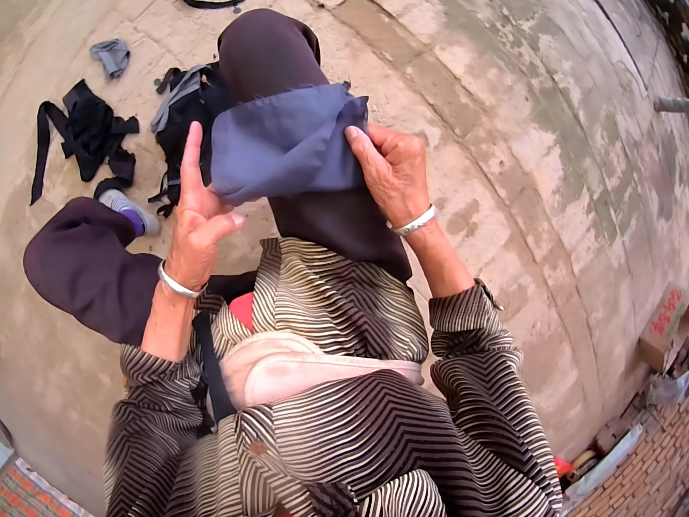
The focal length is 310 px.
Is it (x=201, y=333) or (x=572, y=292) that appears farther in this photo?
(x=572, y=292)

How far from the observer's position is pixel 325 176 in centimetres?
29.6

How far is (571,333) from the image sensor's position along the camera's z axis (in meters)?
0.993

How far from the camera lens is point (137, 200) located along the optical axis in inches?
26.99

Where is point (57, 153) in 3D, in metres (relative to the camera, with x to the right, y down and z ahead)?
(-0.884, -0.343, 0.604)

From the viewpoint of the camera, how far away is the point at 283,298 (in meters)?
0.330

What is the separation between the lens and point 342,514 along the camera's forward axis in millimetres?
119

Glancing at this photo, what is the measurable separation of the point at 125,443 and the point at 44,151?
3.280 ft

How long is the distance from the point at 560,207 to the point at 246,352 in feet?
3.376

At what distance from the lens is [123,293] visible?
1.120 ft

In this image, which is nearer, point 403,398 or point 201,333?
point 403,398

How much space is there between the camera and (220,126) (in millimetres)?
289

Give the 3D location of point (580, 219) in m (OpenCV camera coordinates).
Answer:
(0.857, -0.136, 0.855)

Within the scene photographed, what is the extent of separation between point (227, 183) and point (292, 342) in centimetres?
17.2

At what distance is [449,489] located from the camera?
0.151 m

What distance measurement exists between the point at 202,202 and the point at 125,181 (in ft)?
1.985

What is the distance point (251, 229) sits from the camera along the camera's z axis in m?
0.783

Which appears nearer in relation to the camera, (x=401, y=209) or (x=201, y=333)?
(x=401, y=209)

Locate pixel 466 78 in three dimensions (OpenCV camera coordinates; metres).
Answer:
(0.359, -0.491, 0.702)

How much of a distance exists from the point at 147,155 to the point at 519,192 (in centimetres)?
107.2

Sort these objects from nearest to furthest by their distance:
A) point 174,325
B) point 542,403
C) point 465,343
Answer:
point 174,325 → point 465,343 → point 542,403

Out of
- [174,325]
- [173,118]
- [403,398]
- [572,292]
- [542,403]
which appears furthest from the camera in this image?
[542,403]

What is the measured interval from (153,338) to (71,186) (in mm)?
805
